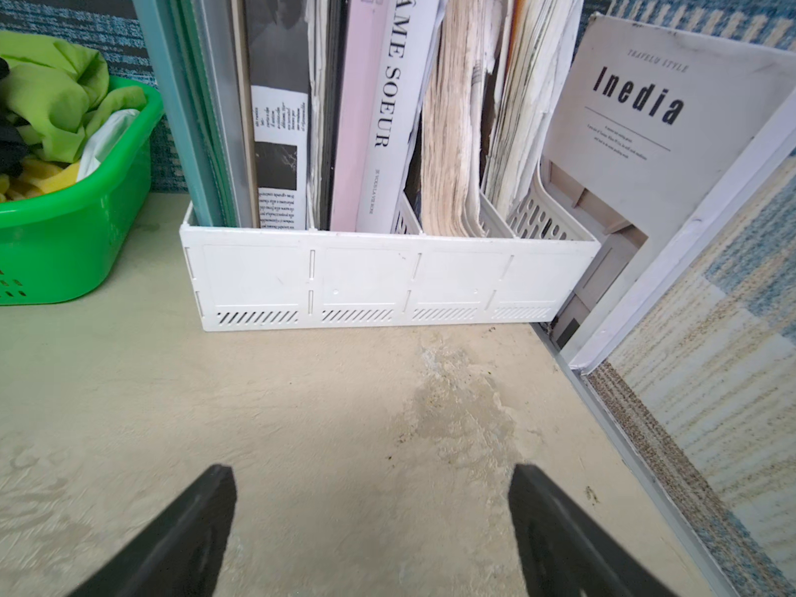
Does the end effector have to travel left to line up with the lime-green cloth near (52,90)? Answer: yes
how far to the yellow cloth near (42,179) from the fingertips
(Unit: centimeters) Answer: 30.1 centimeters in a straight line.
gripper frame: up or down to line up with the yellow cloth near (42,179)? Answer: To aim directly at the yellow cloth near (42,179), the end effector must shift, in its own frame, up.
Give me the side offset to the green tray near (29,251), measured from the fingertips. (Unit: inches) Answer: My estimate is 8.9 inches to the left.
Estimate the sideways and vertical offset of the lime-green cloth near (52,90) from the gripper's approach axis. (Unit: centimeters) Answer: Go 23.0 centimeters to the left and 10.4 centimeters up.
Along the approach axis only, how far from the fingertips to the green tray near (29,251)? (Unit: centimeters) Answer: It's 14.2 centimeters.
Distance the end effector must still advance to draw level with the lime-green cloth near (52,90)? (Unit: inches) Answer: That'd be 8.2 inches.
